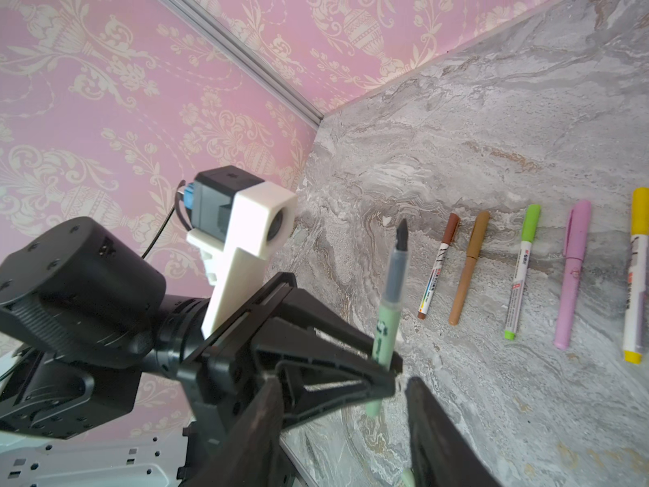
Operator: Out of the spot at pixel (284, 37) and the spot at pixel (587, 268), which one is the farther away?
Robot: spot at pixel (284, 37)
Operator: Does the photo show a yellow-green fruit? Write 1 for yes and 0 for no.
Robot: 0
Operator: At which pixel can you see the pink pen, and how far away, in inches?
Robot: (572, 274), 9.6 inches
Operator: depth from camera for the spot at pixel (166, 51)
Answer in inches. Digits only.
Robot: 25.7
